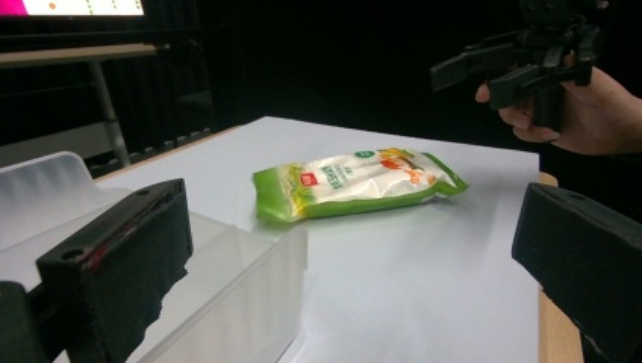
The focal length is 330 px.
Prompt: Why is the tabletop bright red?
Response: The tabletop isn't red; it's white.

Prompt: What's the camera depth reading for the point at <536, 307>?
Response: Roughly 0.232 metres

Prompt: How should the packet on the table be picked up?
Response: Gently, without squeezing it hard.

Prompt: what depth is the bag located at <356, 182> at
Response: Roughly 0.353 metres

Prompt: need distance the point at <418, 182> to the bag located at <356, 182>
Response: Roughly 0.065 metres

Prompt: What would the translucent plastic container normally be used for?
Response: Holding or storing things.

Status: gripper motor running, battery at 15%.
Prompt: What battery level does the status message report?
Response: The battery level is reported as 15%.

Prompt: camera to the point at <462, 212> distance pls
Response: Roughly 0.350 metres

